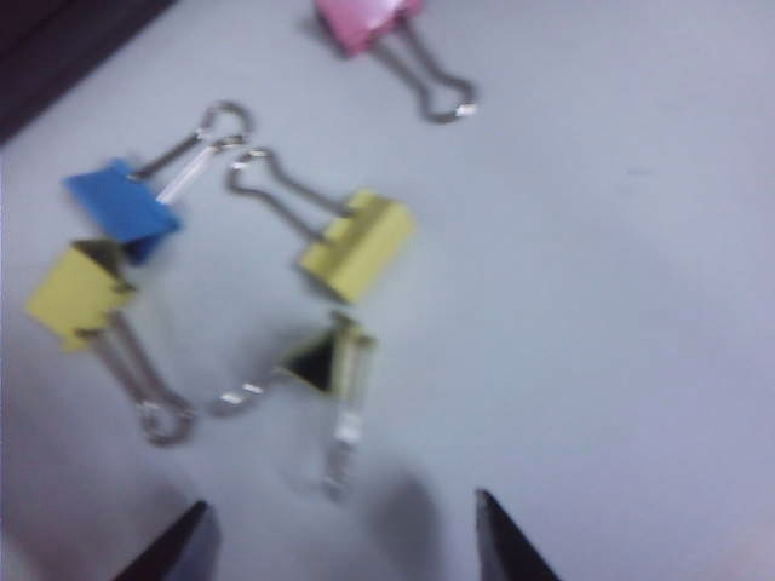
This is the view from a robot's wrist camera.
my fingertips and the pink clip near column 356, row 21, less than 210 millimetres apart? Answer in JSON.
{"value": true}
